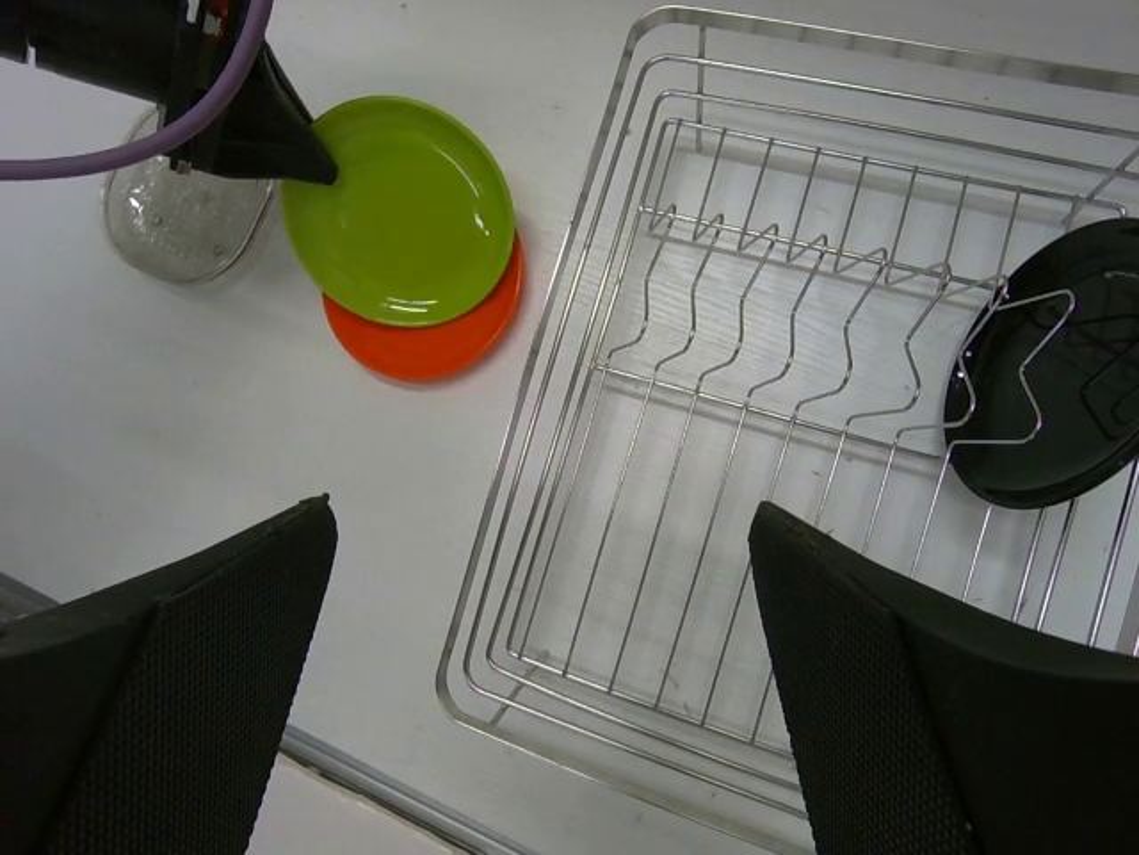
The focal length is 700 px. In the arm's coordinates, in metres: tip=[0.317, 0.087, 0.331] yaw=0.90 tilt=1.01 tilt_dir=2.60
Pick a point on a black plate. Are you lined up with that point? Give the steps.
Black plate: at (1050, 394)
Going straight down, the gripper lands at: (658, 518)
Offset right in the image ≈ 0.201 m
Offset up in the image ≈ 0.061 m
Image right, in the arm's axes = (cos(yaw), sin(yaw)) = (cos(0.90), sin(0.90)) = (0.622, 0.783)
Image up, in the arm's axes = (-sin(yaw), cos(yaw)) = (-0.783, 0.622)
Move = offset right · image right + offset up · image up = 0.201 · (0.622, 0.783) + 0.061 · (-0.783, 0.622) = (0.077, 0.195) m
New position = tip + move = (0.317, 0.087) + (0.077, 0.195) = (0.394, 0.282) m
Length of the move = √(0.077² + 0.195²) = 0.210 m
Lined up (within 0.02 m)? 0.210 ≥ 0.02, so no
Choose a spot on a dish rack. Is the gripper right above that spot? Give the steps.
Dish rack: at (518, 423)
Going straight down, the gripper lands at: (658, 518)
Offset right in the image ≈ -0.096 m
Offset up in the image ≈ 0.065 m
Image right, in the arm's axes = (cos(yaw), sin(yaw)) = (cos(0.90), sin(0.90)) = (0.622, 0.783)
Image up, in the arm's axes = (-sin(yaw), cos(yaw)) = (-0.783, 0.622)
Move = offset right · image right + offset up · image up = -0.096 · (0.622, 0.783) + 0.065 · (-0.783, 0.622) = (-0.111, -0.035) m
New position = tip + move = (0.317, 0.087) + (-0.111, -0.035) = (0.206, 0.052) m
Length of the move = √((-0.111)² + (-0.035)²) = 0.116 m
Lined up (within 0.02 m)? 0.116 ≥ 0.02, so no
